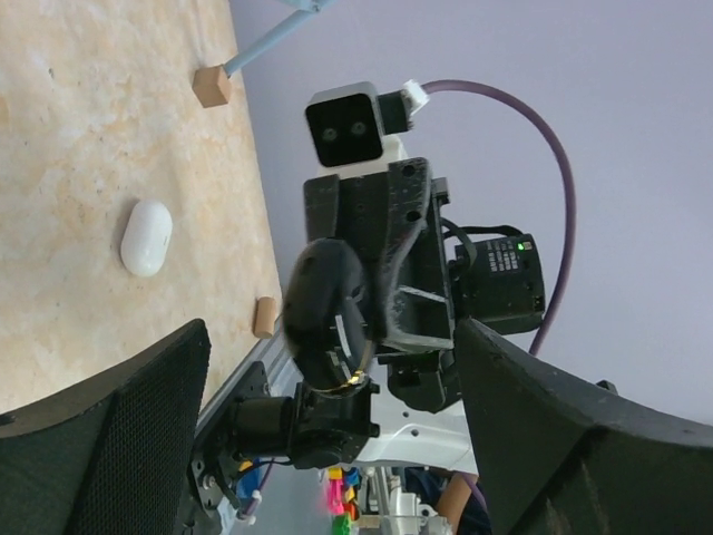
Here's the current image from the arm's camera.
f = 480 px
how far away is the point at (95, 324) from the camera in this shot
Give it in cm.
roughly 32.8 cm
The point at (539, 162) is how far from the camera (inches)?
roughly 26.8 in
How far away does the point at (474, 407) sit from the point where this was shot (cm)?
roughly 12.7 cm
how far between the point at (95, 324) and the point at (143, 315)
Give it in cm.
roughly 5.7 cm
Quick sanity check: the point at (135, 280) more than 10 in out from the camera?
yes
